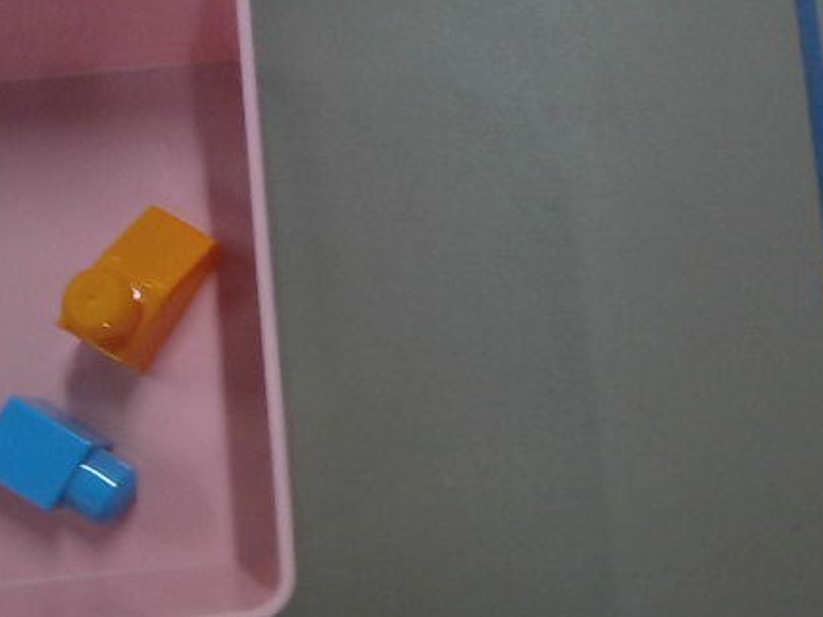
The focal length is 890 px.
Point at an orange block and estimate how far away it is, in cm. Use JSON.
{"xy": [125, 304], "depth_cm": 32.7}
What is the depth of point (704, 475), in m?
0.388
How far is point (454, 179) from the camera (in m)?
0.396
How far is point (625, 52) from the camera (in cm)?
40.5
